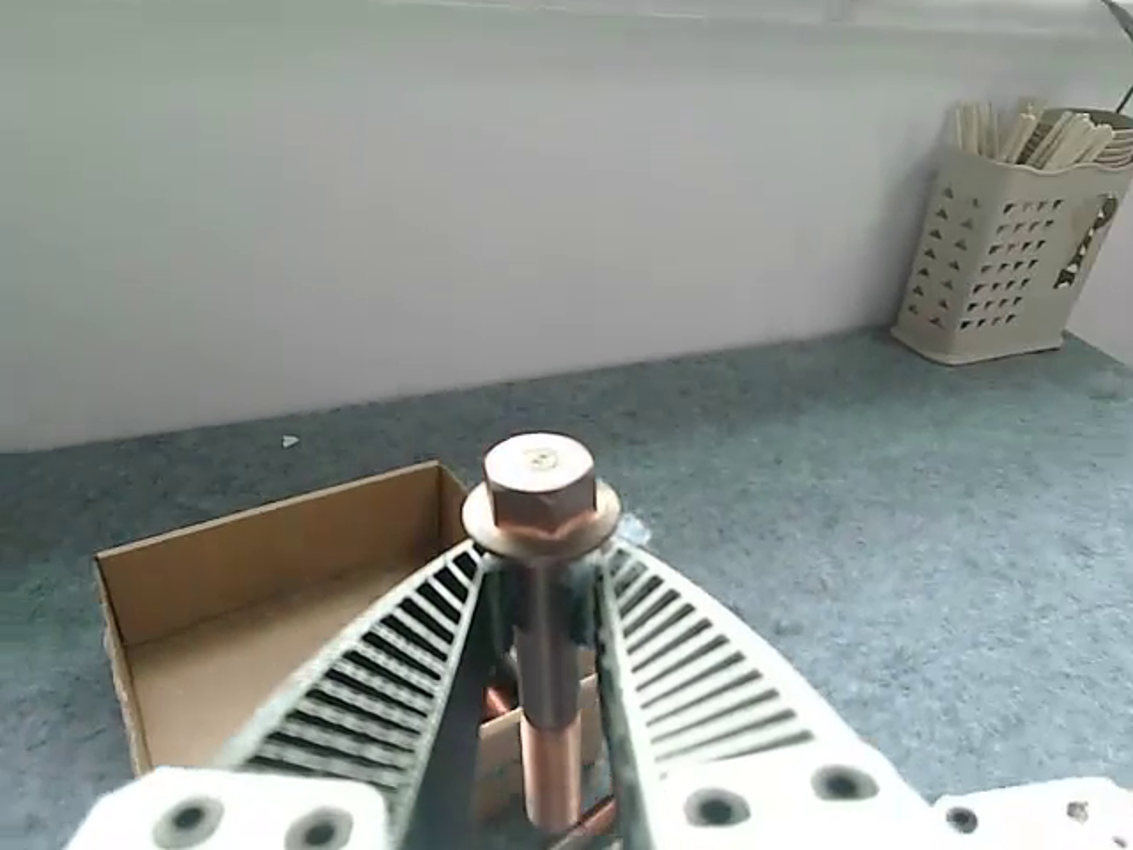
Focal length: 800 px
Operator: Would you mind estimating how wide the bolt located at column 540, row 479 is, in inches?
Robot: 0.6 in.
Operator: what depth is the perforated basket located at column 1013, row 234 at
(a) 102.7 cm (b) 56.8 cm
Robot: (b) 56.8 cm
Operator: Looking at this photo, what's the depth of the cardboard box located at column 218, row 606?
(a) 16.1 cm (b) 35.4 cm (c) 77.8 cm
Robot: (b) 35.4 cm
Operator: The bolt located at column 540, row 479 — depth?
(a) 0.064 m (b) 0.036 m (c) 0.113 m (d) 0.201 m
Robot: (c) 0.113 m
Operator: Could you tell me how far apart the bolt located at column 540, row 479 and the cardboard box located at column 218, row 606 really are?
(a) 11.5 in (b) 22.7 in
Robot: (a) 11.5 in
